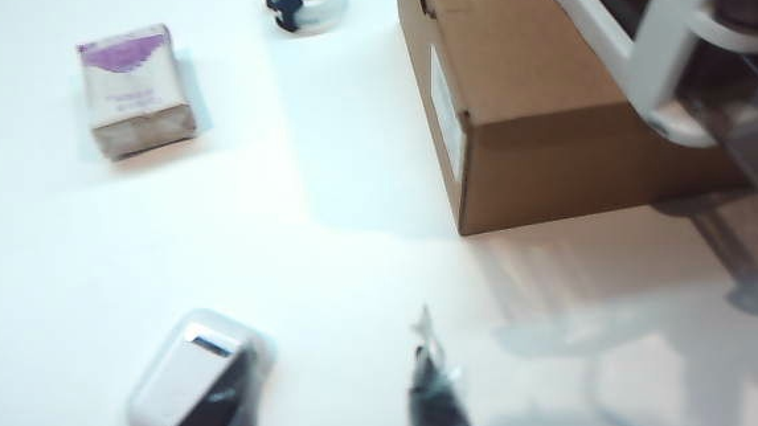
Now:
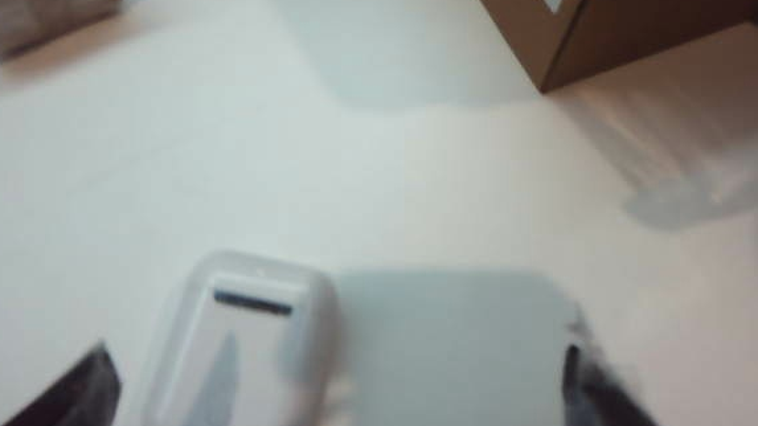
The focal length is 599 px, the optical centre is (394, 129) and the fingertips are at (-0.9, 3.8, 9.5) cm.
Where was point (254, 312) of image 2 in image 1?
[207, 351]
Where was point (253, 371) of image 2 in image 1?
[194, 386]
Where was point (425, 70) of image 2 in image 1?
[382, 206]
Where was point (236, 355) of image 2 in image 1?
[188, 374]
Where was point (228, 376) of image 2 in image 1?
[180, 386]
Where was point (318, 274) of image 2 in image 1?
[255, 334]
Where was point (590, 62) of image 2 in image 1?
[496, 221]
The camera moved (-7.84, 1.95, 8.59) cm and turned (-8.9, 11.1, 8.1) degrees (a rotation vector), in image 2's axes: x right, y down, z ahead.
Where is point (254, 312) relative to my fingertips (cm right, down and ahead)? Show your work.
In image 1: (207, 351)
Lens distortion: small
With the camera's turn undone = (207, 351) rotated by (8.9, -11.1, -8.1) degrees = (112, 296)
Shift in x = 112 - 254 = -142 px
Pixels from centre = 112 - 394 = -282 px
Depth = (focal length × move right - pixels from centre × move ahead) / shift = (599 × (-7.84) - (-282) × 8.59) / (-142) = (-4696.16 - (-2422.38)) / (-142) = -2273.78 / (-142) = 16.0 cm
Right of the camera = (x - centre x) × depth / focal length = (254 - 394) × 16.0 / 599 = -3.7 cm
Down from the camera = (y - centre y) × depth / focal length = (312 - 129) × 16.0 / 599 = 4.9 cm
From the fingertips = (right, down, depth) - fingertips = (-3.7, 4.9, 16.0) - (-0.9, 3.8, 9.5) = (-2.8, 1.1, 6.5) cm
Would closing now pinch that exact spot? no
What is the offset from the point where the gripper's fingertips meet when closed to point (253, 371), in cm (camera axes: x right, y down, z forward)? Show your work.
In image 1: (194, 386)
Lens distortion: small
With the camera's turn undone = (194, 386) rotated by (8.9, -11.1, -8.1) degrees = (105, 332)
Shift in x = 105 - 253 = -148 px
Pixels from centre = 105 - 394 = -289 px
Depth = (focal length × move right - pixels from centre × move ahead) / shift = (599 × (-7.84) - (-289) × 8.59) / (-148) = (-4696.16 - (-2482.51)) / (-148) = -2213.65 / (-148) = 15.0 cm
Right of the camera = (x - centre x) × depth / focal length = (253 - 394) × 15.0 / 599 = -3.5 cm
Down from the camera = (y - centre y) × depth / focal length = (371 - 129) × 15.0 / 599 = 6.1 cm
From the fingertips = (right, down, depth) - fingertips = (-3.5, 6.1, 15.0) - (-0.9, 3.8, 9.5) = (-2.6, 2.3, 5.5) cm
Would closing now pinch that exact spot? no
